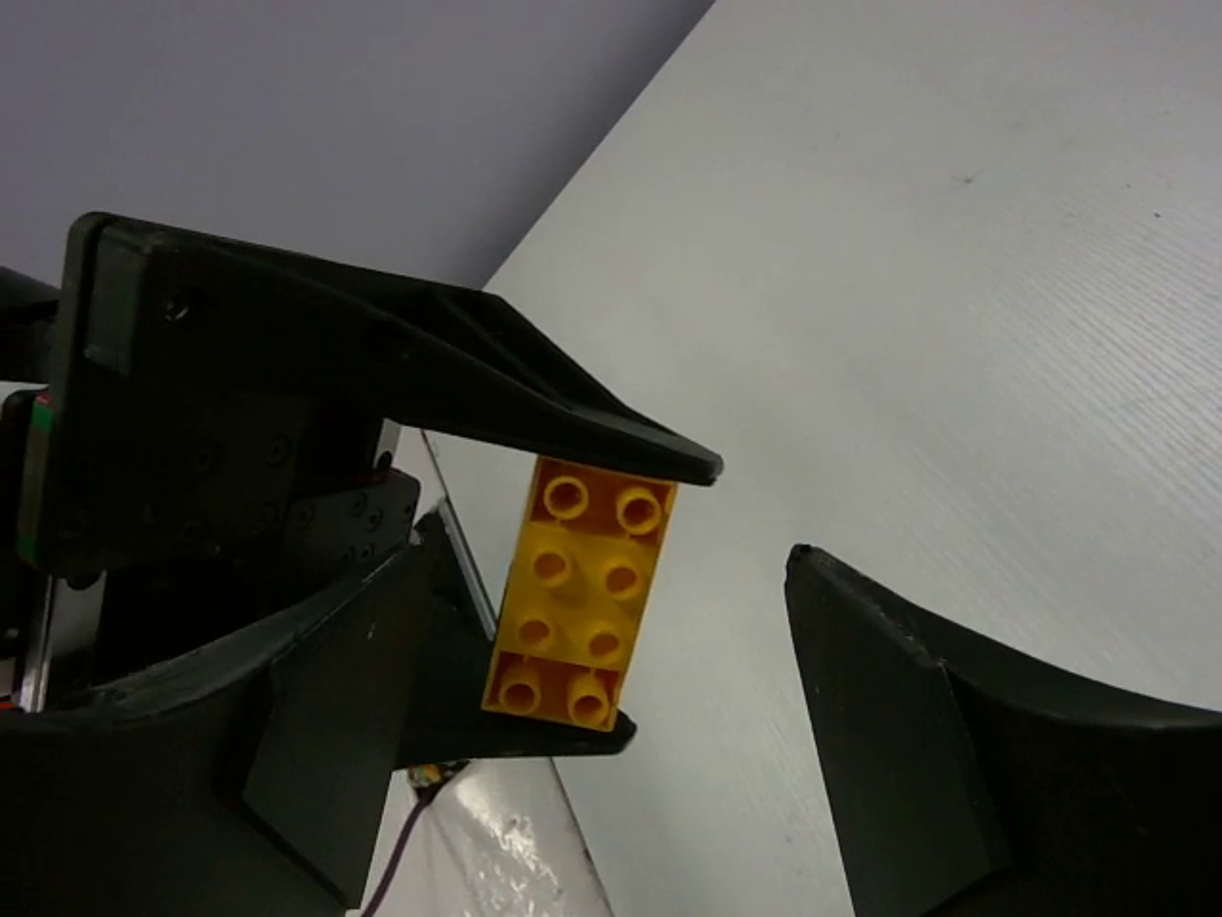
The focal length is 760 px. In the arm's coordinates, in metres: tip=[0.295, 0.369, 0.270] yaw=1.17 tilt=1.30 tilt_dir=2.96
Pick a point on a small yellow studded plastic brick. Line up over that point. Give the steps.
Small yellow studded plastic brick: pixel (579, 591)
Spot straight below the gripper: (655, 575)
Offset right in the image ≈ -0.017 m
Offset up in the image ≈ -0.002 m
Image right, in the arm's axes = (cos(yaw), sin(yaw)) = (cos(1.17), sin(1.17)) = (0.390, 0.921)
Image up, in the arm's axes = (-sin(yaw), cos(yaw)) = (-0.921, 0.390)
Move = offset right × image right + offset up × image up = -0.017 × (0.390, 0.921) + (-0.002) × (-0.921, 0.390) = (-0.005, -0.016) m
New position = tip + move = (0.295, 0.369) + (-0.005, -0.016) = (0.290, 0.353) m
Length of the move = √((-0.005)² + (-0.016)²) = 0.017 m
Lined up to begin with (within 0.02 m)? 0.017 < 0.02, so yes
